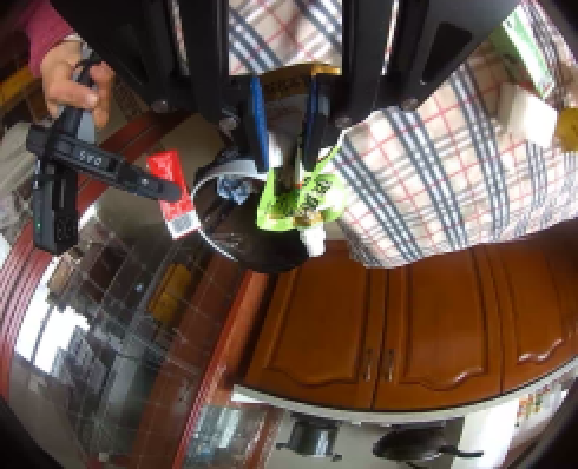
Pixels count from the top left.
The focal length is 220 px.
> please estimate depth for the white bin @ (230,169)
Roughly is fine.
285 millimetres
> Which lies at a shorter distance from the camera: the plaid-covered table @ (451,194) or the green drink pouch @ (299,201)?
the green drink pouch
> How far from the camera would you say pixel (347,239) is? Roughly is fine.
382 millimetres
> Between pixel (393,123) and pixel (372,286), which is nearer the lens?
pixel (393,123)
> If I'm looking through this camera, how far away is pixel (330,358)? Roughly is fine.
669 millimetres
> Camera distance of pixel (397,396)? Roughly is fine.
486 millimetres
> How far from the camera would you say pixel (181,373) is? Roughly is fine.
596 millimetres
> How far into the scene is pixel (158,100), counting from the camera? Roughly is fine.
62 millimetres
